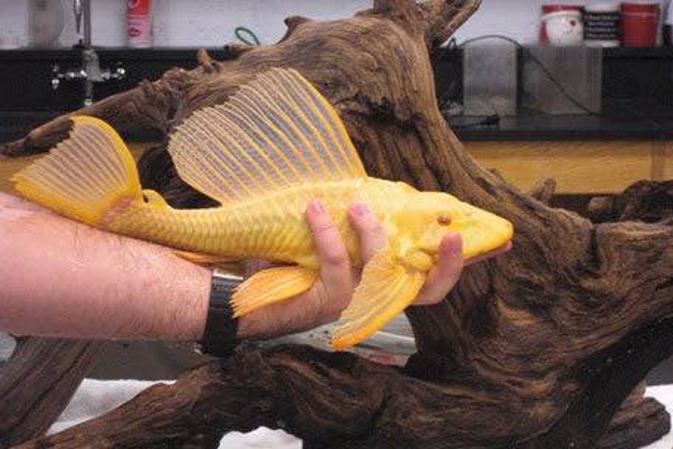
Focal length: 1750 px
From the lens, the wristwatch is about 1.40 m away.
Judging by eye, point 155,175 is 1.81 m from the camera.
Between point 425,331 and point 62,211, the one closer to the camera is point 62,211.
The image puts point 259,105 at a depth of 1.36 m.
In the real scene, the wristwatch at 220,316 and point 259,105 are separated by 0.18 m, point to point.
